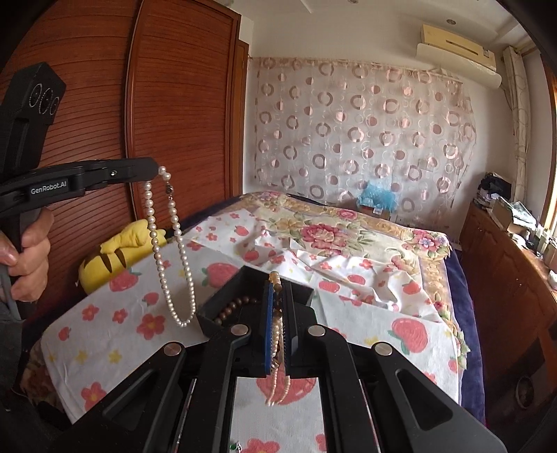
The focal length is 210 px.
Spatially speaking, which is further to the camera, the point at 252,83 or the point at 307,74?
the point at 252,83

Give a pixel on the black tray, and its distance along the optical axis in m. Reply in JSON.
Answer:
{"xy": [221, 304], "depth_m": 0.321}

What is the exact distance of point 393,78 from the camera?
134.1cm

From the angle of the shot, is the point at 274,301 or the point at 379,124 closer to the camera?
the point at 274,301

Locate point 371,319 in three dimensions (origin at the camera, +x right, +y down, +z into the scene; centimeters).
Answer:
(16.5, 14.9, 33.1)

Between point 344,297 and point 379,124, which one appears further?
point 379,124

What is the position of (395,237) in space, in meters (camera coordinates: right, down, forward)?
(0.716, 0.017, 1.168)

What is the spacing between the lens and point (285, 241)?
1.08m

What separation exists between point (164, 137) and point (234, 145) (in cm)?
58.0

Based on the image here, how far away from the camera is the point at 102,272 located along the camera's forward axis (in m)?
0.50

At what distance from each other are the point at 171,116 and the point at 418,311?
4.370 ft

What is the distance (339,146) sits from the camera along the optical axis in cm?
187.5

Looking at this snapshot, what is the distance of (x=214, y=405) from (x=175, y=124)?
1160mm

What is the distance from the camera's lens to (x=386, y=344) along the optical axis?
6.6cm

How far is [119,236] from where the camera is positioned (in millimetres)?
591

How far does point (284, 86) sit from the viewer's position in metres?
1.81

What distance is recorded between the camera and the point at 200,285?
392mm

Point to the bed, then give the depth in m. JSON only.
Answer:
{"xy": [348, 251], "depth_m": 1.034}

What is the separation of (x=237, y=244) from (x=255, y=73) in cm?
200.0
